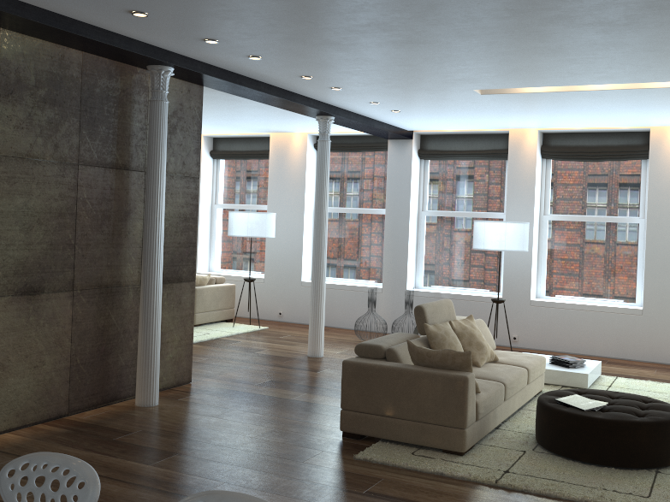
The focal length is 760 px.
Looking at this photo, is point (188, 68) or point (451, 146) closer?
point (188, 68)

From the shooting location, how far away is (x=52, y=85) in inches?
229

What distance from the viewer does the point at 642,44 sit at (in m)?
5.31

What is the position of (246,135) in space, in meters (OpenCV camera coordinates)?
(-1.47, -1.91, 12.54)

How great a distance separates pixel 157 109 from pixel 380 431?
323cm

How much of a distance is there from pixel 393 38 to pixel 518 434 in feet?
10.5

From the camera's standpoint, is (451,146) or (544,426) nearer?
(544,426)

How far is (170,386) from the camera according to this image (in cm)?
724

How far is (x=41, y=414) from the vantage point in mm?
5923

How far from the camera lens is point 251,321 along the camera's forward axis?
12158 millimetres

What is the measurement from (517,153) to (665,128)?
6.29 ft

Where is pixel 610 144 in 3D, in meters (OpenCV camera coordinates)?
(3.71, -1.43, 10.05)

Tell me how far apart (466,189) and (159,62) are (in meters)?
5.90

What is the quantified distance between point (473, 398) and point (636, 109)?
441 cm

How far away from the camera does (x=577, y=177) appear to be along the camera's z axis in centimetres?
1035

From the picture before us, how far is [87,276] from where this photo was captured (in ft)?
20.5

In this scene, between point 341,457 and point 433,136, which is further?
point 433,136

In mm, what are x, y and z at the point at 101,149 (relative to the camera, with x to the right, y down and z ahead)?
(-1918, -839, 6285)

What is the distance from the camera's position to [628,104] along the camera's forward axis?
7.86m

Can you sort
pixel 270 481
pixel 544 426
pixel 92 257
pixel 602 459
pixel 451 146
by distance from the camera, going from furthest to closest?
pixel 451 146, pixel 92 257, pixel 544 426, pixel 602 459, pixel 270 481

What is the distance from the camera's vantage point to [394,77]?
6.98 m

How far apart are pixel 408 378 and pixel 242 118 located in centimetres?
586

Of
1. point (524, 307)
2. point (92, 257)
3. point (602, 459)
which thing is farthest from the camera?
point (524, 307)
